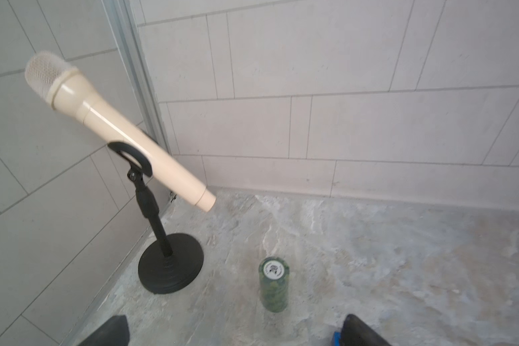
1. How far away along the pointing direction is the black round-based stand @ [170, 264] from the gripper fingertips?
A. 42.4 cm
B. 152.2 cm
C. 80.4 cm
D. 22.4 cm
D
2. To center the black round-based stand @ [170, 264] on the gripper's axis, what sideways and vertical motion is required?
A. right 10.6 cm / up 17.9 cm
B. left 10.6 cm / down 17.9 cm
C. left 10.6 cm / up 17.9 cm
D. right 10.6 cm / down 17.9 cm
B
